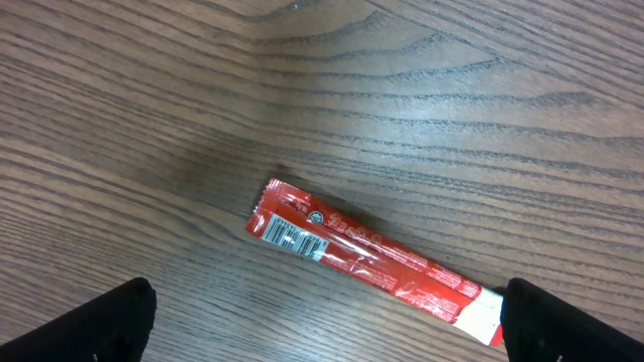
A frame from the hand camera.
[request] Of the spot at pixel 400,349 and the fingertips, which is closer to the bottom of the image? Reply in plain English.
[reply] The spot at pixel 400,349 is nearer the bottom of the image than the fingertips.
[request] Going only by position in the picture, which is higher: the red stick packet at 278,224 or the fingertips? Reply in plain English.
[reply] In the picture, the red stick packet at 278,224 appears higher than the fingertips.
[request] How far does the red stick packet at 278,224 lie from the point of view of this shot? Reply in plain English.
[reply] I'd say 16.9 centimeters.
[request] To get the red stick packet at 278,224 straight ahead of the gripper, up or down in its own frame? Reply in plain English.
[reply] You'd move down.
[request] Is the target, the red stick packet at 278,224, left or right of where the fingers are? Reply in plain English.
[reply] Confirmed: left.
